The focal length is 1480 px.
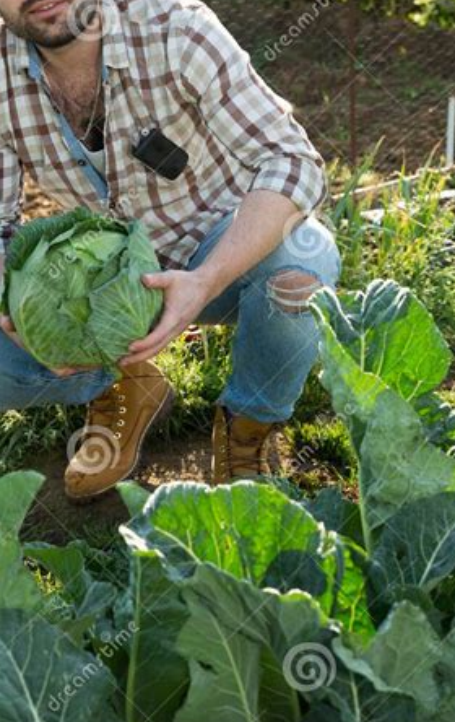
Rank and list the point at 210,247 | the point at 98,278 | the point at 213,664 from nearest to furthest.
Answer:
the point at 213,664, the point at 98,278, the point at 210,247

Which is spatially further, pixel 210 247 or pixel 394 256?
pixel 394 256

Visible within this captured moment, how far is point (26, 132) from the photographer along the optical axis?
3.38m

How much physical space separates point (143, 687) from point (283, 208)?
1.33 m

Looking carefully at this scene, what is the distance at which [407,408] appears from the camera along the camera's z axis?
2.15 meters

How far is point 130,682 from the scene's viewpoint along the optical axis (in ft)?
6.88

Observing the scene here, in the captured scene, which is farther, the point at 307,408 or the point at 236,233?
the point at 307,408

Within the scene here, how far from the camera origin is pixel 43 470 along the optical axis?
375cm

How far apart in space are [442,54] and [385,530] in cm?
421

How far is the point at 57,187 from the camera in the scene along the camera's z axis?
3524 mm

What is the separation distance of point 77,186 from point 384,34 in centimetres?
302

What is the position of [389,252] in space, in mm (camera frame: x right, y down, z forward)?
(460, -307, 4212)

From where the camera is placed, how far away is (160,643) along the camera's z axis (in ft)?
6.86

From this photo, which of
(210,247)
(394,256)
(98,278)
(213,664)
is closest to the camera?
(213,664)

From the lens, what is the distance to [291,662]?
1907 millimetres

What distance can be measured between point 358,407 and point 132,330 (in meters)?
0.84

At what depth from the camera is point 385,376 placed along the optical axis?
2401mm

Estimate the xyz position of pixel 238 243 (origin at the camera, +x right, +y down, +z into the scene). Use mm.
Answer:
(22, -247, 3104)

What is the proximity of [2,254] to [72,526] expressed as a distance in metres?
0.68

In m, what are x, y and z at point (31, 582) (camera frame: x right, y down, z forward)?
(-0.27, 0.30, 2.00)

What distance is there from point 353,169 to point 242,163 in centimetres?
181

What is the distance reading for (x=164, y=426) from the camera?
3875 millimetres

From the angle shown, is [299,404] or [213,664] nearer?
[213,664]
